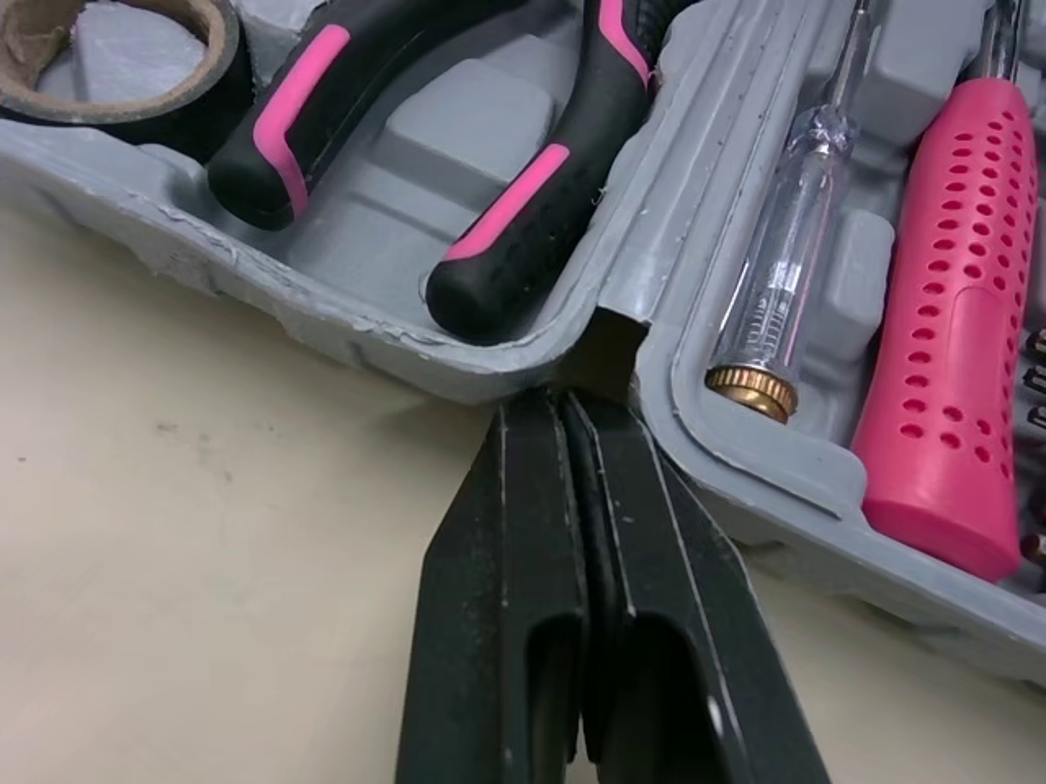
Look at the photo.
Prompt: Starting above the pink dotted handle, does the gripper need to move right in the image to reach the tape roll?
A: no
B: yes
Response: A

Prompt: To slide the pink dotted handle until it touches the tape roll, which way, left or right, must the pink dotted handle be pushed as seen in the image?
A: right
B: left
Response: B

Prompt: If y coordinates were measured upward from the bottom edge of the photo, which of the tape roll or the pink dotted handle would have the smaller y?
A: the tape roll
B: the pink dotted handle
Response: B

